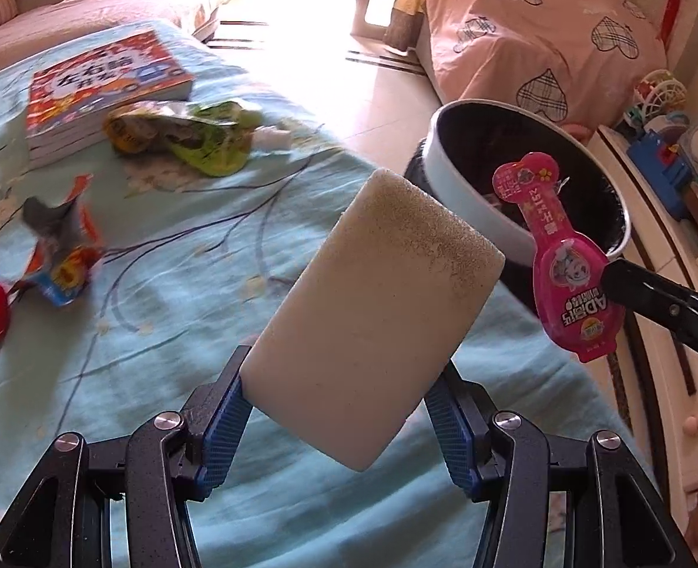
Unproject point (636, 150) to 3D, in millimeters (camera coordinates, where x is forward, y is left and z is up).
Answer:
(828, -925, 400)

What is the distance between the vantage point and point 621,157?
0.87 metres

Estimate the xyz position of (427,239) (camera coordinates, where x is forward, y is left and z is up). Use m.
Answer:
(0.097, -0.021, 0.012)

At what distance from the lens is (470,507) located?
140 millimetres

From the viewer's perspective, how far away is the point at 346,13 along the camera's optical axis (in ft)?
6.13

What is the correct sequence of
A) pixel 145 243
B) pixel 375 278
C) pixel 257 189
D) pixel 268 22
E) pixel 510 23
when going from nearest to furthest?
pixel 375 278 → pixel 145 243 → pixel 257 189 → pixel 510 23 → pixel 268 22

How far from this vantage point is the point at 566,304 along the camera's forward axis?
0.475 ft

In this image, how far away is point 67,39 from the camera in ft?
2.31

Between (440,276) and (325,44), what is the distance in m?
2.06

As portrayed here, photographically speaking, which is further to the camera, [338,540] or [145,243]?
[145,243]

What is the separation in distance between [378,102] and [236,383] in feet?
4.82

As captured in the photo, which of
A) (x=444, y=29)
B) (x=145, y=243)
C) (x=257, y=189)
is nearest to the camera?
(x=145, y=243)

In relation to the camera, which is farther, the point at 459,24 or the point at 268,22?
the point at 268,22

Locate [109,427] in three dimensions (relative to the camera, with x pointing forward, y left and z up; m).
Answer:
(0.132, 0.109, -0.069)

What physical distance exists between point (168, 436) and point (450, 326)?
7.6cm

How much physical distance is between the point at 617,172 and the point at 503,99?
1.490ft

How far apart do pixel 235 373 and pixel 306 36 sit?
2.18 metres

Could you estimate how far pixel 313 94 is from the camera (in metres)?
1.30

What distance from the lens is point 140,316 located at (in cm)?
16.6

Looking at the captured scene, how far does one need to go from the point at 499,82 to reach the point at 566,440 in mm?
1190

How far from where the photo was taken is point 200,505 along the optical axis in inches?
4.83

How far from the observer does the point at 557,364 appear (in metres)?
0.17
